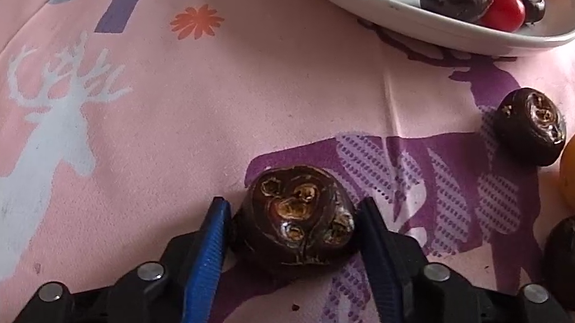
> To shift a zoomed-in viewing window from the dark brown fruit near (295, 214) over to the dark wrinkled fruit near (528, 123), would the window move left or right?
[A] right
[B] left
A
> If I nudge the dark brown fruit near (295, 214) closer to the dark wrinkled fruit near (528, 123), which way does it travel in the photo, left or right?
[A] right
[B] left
A
